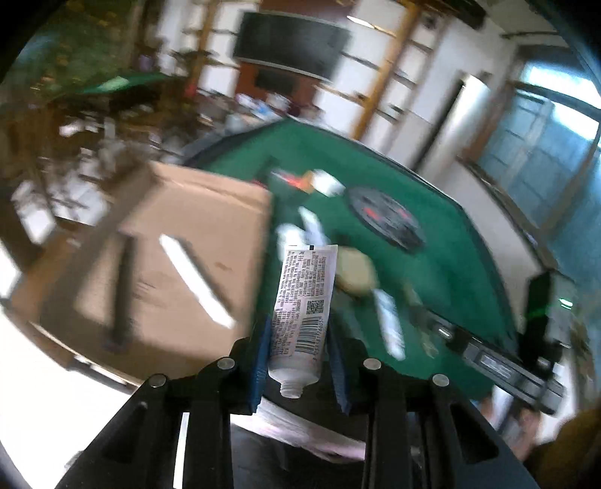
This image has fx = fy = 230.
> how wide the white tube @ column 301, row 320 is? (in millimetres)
30 mm
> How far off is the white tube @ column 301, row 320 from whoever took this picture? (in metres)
0.117 m
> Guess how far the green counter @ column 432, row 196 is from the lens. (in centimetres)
75.0 cm
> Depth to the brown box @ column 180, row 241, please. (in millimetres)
267 mm
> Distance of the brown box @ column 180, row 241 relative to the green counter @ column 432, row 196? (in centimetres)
85.1 cm
